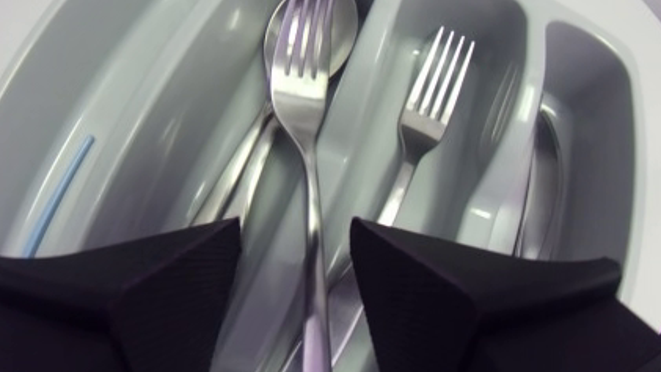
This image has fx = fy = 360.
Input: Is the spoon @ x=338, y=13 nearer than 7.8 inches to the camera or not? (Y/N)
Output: Y
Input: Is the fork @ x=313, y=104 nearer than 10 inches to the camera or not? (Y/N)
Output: Y
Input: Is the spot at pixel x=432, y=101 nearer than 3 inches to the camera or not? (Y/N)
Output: N
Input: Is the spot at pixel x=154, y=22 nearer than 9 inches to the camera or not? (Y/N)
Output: Y
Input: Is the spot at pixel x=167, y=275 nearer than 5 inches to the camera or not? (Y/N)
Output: Y
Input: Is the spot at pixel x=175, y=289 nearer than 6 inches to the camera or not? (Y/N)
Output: Y
